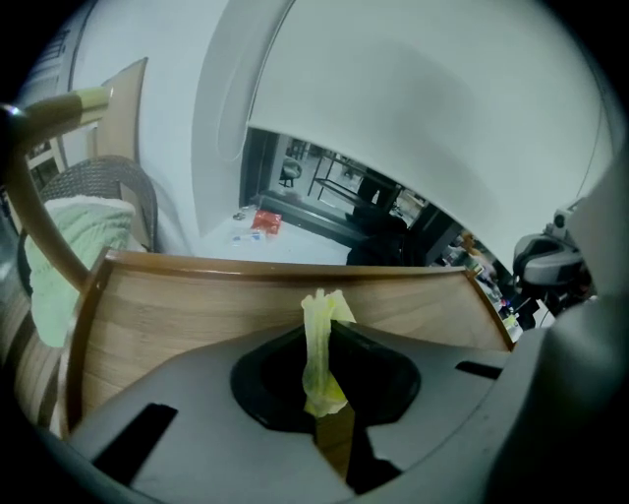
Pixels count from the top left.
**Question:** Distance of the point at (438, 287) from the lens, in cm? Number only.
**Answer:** 20.5

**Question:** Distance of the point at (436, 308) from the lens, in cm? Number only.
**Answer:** 17.0

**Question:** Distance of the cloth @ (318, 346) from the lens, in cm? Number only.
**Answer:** 9.3

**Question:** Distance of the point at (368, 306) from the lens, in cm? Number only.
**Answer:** 13.6

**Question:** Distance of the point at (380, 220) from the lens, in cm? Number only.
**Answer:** 75.9

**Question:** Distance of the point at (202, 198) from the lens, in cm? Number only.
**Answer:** 38.2

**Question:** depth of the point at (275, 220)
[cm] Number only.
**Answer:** 64.5

